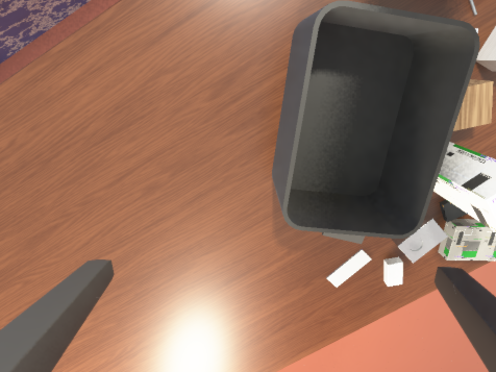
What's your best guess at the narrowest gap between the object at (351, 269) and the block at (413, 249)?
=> 2.0 inches
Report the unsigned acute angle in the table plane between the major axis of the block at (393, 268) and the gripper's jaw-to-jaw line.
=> 82°
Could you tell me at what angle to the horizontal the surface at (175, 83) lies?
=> 0°
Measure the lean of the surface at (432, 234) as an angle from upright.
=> 90°
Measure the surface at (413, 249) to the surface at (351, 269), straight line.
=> 4.3 inches
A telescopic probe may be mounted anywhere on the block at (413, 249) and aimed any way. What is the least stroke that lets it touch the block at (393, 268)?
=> 0.5 inches
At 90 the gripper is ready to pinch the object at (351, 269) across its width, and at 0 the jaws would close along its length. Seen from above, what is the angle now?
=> 44°
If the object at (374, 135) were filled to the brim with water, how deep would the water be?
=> 5.1 inches
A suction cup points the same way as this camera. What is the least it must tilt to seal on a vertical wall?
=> 69°
